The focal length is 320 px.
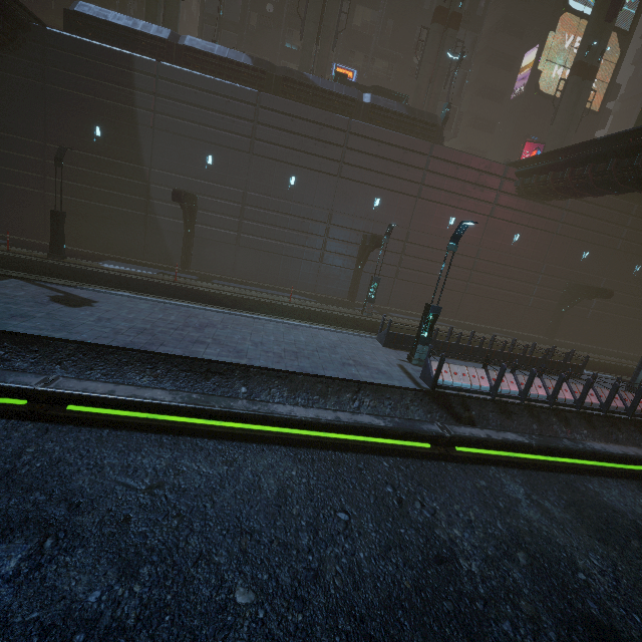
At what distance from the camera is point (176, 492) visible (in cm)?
607

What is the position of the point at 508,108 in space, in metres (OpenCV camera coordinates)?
(19.91, -22.58, 34.16)

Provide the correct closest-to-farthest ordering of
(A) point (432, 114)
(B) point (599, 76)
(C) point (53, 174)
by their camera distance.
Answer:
(C) point (53, 174)
(A) point (432, 114)
(B) point (599, 76)

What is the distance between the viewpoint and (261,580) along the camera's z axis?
16.0 ft

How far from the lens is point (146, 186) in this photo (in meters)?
20.7

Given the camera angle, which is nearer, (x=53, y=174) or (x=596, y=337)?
(x=53, y=174)

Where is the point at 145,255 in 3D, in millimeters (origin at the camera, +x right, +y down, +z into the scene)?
(-12005, -4506, 22016)

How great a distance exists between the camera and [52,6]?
25.1m

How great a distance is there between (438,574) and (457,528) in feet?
4.44

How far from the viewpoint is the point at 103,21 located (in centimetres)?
1862

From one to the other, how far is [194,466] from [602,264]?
3411 cm

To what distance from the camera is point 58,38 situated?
18094 millimetres

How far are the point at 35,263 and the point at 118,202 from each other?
7.31 metres

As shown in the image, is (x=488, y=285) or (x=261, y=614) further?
(x=488, y=285)

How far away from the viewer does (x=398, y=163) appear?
73.7 ft

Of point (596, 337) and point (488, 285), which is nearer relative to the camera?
point (488, 285)

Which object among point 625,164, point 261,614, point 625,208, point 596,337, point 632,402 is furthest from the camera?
point 596,337

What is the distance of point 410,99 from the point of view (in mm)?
31547

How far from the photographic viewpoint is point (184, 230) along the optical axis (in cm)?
2170

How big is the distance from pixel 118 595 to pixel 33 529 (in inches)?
72.0

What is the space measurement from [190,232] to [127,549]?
1994 centimetres

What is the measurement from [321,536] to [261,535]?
1.09m

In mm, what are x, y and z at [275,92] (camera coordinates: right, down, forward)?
(-2939, -14696, 20672)
